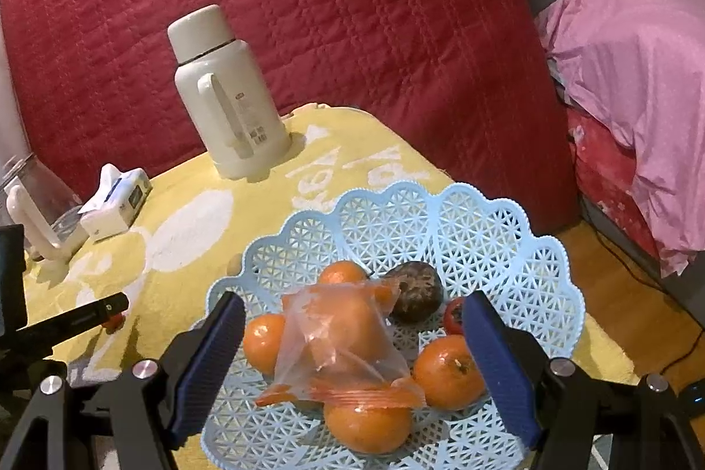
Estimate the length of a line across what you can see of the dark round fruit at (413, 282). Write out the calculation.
True span ≈ 3.9 cm
Opposite edges: (409, 261), (421, 321)
Span in the image = √((421 − 409)² + (321 − 261)²) = 61 px
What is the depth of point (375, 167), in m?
0.402
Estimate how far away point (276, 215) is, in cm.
37.8
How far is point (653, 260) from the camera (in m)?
0.766
